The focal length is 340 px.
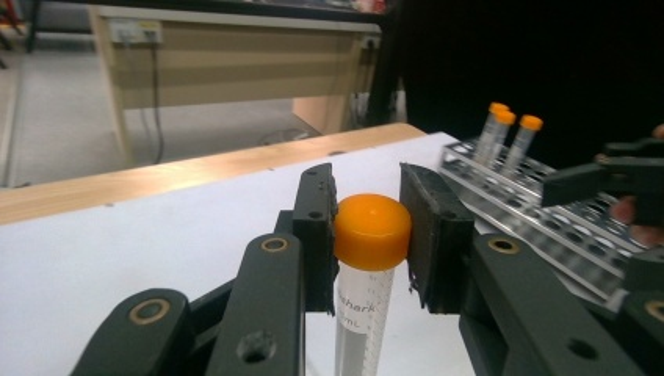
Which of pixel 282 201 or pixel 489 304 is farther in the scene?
pixel 282 201

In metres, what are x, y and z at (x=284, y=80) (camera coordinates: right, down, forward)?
(-0.234, -0.531, 1.683)

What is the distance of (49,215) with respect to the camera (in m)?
0.372

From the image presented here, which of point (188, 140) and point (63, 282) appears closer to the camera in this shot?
point (63, 282)

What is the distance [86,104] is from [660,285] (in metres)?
2.721

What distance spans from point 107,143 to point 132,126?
0.431 m

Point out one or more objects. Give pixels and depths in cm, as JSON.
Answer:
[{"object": "tube", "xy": [365, 289], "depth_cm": 9.9}]

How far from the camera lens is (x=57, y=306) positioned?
10.41 inches

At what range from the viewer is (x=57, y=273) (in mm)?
289

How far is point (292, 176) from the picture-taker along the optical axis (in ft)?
1.564

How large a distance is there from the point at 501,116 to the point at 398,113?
1306 mm

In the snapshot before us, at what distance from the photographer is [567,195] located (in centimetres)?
22.7

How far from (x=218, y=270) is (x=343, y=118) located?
1.731 metres

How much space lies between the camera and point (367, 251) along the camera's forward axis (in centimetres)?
9.1

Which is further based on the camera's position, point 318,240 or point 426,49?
point 426,49

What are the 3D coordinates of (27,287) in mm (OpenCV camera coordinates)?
(-247, 81, 274)

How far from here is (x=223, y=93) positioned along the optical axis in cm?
155.8

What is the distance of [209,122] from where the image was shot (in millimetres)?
2198
